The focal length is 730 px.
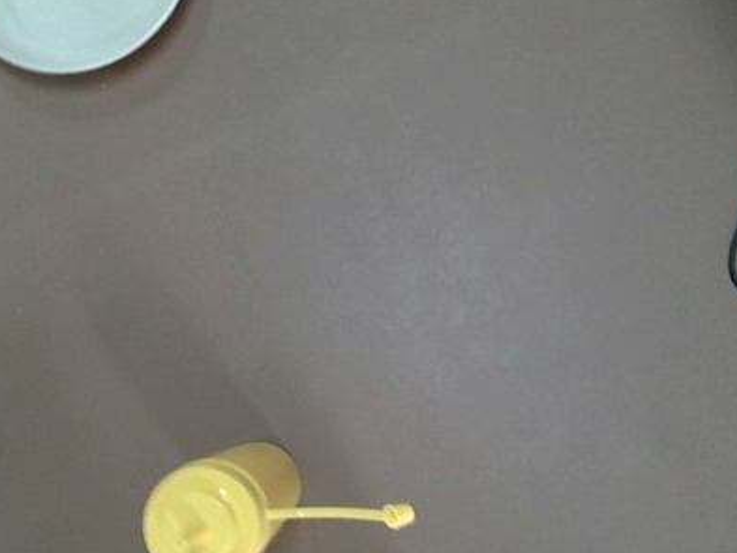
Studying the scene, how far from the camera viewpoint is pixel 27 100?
1.872 ft

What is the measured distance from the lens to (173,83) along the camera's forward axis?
0.568 m

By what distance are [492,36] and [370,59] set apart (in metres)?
0.093

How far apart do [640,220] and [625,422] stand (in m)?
0.146

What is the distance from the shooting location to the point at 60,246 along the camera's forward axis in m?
0.552

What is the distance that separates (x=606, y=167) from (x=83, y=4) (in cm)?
42.5

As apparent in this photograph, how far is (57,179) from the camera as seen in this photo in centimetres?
56.0

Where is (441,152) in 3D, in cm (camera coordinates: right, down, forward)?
(5.4, -9.2, 55.4)

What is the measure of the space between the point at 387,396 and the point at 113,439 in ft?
0.687

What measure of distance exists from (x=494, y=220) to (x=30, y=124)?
0.371m

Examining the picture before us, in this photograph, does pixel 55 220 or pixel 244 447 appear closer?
pixel 244 447

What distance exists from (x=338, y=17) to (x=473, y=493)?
37.3cm

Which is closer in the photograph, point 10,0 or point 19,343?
point 19,343

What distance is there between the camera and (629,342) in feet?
1.736

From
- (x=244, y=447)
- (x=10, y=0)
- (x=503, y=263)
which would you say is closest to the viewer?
(x=244, y=447)

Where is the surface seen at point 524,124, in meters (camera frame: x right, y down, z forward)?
(0.114, -0.112, 0.555)

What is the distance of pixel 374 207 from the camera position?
0.549 metres

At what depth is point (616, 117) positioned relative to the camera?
55.3 cm

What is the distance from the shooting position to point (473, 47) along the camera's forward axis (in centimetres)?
56.5

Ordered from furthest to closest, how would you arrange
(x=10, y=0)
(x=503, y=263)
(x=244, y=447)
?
(x=10, y=0), (x=503, y=263), (x=244, y=447)

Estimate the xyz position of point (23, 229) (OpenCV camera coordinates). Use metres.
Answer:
(-0.272, -0.037, 0.555)

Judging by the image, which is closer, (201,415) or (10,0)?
(201,415)

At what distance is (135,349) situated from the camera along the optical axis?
1.769ft
